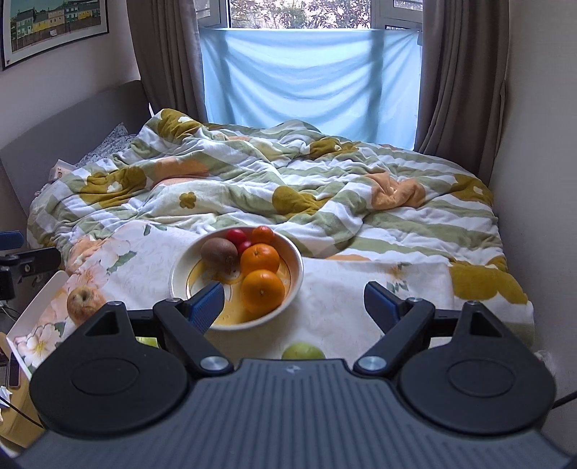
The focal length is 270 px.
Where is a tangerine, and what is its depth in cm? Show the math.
Position in the image: (263, 235)
Edge pixels: (250, 235), (274, 235)
Size in pixels = 274 - 250 = 24 px
True size ≈ 3.8 cm
Depth = focal length × true size / size in pixels = 270 × 3.8 / 24 = 42.8 cm
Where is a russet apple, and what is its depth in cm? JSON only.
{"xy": [83, 300], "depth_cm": 29.7}
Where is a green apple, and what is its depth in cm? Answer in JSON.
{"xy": [303, 351], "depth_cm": 26.6}
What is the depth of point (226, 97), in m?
1.573
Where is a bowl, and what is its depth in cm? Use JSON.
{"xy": [294, 274], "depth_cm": 38.5}
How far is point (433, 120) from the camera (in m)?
1.136
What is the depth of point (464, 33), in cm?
78.0
